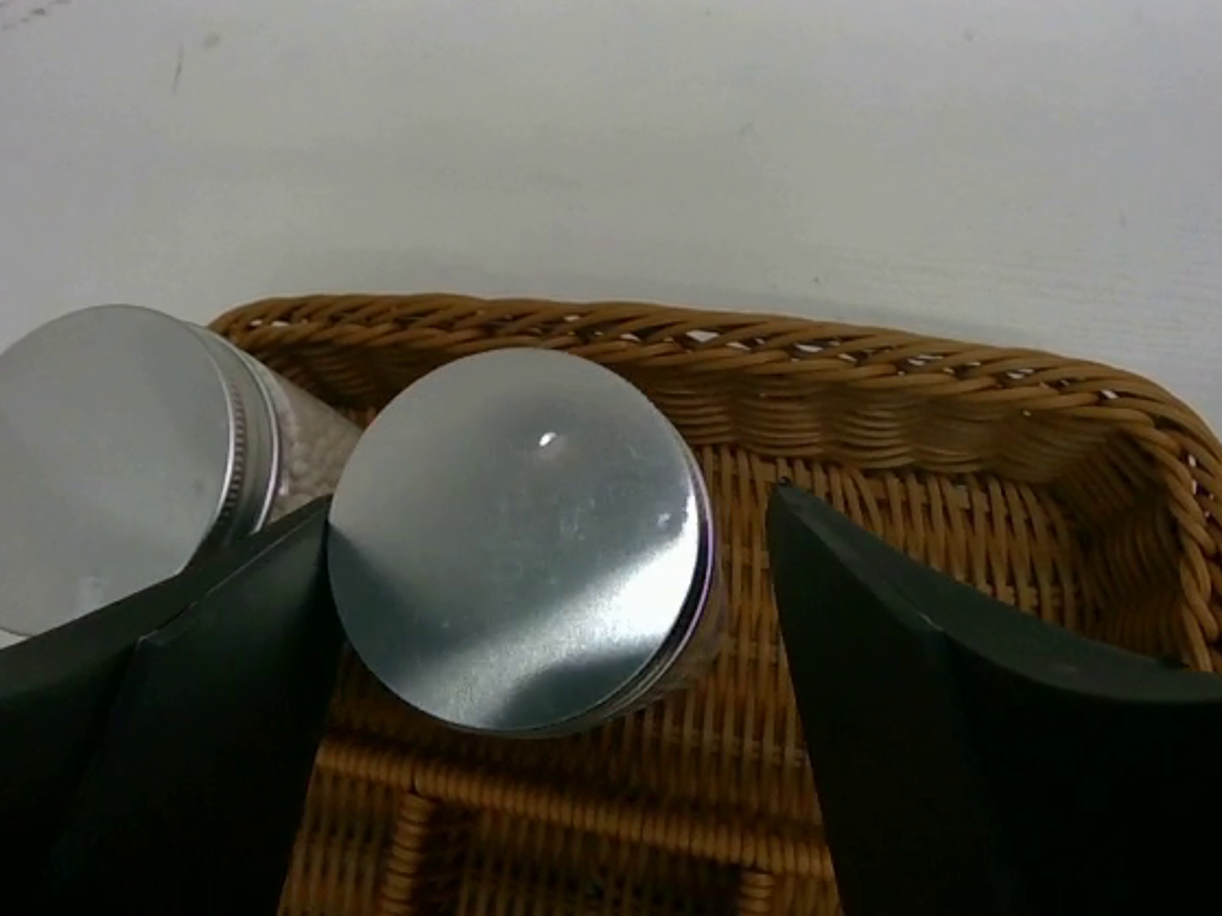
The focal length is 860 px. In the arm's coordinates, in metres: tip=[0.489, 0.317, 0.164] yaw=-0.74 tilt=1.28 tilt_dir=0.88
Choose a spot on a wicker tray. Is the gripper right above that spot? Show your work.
Wicker tray: pixel (1050, 479)
Spot straight below the gripper: (560, 510)
Error right in the picture: about 0.121 m
Error up in the picture: about 0.033 m
Picture right, in the arm's axes = (cos(yaw), sin(yaw)) = (cos(-0.74), sin(-0.74)) = (0.738, -0.674)
Picture up, in the arm's axes = (-sin(yaw), cos(yaw)) = (0.674, 0.738)
Move = error right * picture right + error up * picture up = 0.121 * (0.738, -0.674) + 0.033 * (0.674, 0.738) = (0.112, -0.057) m
Target = tip + move = (0.489, 0.317) + (0.112, -0.057) = (0.601, 0.260) m
Distance to move = sqrt(0.112^2 + (-0.057)^2) = 0.126 m
Lined up (within 0.02 m)? 0.126 >= 0.02, so no
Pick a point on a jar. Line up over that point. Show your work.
Jar: pixel (127, 444)
Spot straight below the gripper: (560, 510)
Error right in the picture: about -0.068 m
Error up in the picture: about 0.008 m
Picture right, in the arm's axes = (cos(yaw), sin(yaw)) = (cos(-0.74), sin(-0.74)) = (0.738, -0.674)
Picture up, in the arm's axes = (-sin(yaw), cos(yaw)) = (0.674, 0.738)
Move = error right * picture right + error up * picture up = -0.068 * (0.738, -0.674) + 0.008 * (0.674, 0.738) = (-0.045, 0.052) m
Target = tip + move = (0.489, 0.317) + (-0.045, 0.052) = (0.444, 0.369) m
Distance to move = sqrt((-0.045)^2 + 0.052^2) = 0.069 m
Lined up before moving (within 0.02 m)? 0.069 >= 0.02, so no
